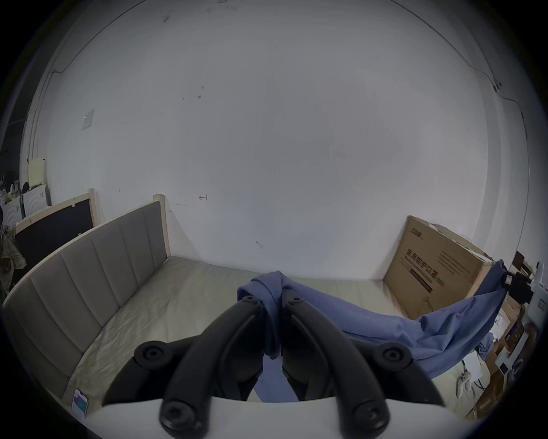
camera range to the surface at [161, 145]	28.3 inches
the surface at [369, 92] range from camera	23.4 inches
the surface at [310, 227] distance from lens	34.0 inches
the surface at [165, 150] z-depth	28.7 inches
the surface at [374, 98] camera distance	23.8 inches
the surface at [304, 171] depth (from camera)	30.2 inches
the surface at [199, 126] observed depth	27.3 inches
